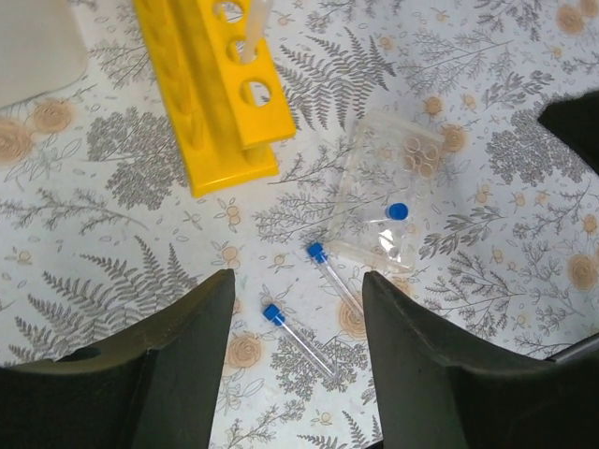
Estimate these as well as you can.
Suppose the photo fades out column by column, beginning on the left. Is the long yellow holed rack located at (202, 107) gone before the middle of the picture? yes
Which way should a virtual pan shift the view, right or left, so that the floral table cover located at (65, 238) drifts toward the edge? right
